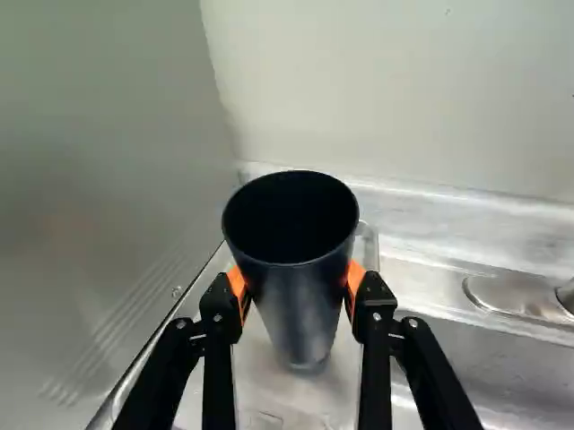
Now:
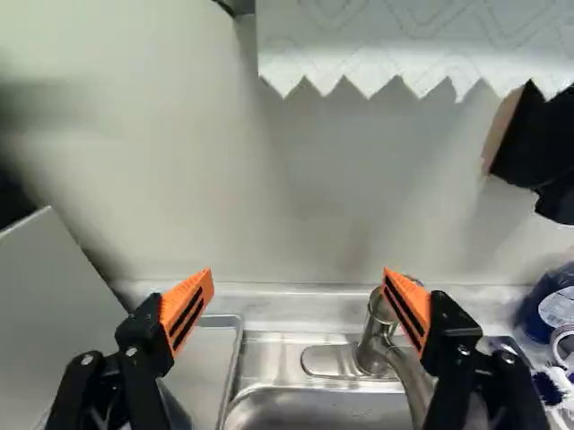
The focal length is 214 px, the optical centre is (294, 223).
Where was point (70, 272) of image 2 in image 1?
[203, 96]
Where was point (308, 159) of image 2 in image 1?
out of view
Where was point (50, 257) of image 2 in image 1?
[187, 55]
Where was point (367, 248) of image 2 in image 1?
out of view
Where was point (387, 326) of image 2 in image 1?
out of view
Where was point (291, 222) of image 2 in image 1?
[529, 63]
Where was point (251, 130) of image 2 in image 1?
out of view
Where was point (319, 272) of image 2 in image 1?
[519, 173]
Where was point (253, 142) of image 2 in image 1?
out of view
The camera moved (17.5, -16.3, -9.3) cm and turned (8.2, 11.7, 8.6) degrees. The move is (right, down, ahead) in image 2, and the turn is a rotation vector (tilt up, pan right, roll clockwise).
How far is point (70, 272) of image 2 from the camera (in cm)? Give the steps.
In image 1: (203, 96)
Lens distortion: small
Corrected for the turn = (203, 96) rotated by (-8.2, -11.7, -8.6) degrees = (137, 140)
Parallax in y = 140 - 272 = -132 px
Pixels from centre = 140 - 223 = -83 px
Depth = (focal length * move down - pixels from centre * move ahead) / parallax = (214 * (-16.3) - (-83) * (-9.3)) / (-132) = (-3488.2 - 771.9) / (-132) = -4260.1 / (-132) = 32.3 cm
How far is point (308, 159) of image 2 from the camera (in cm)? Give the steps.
In image 1: out of view, so can't triangulate
Estimated depth ≈ 31.0 cm
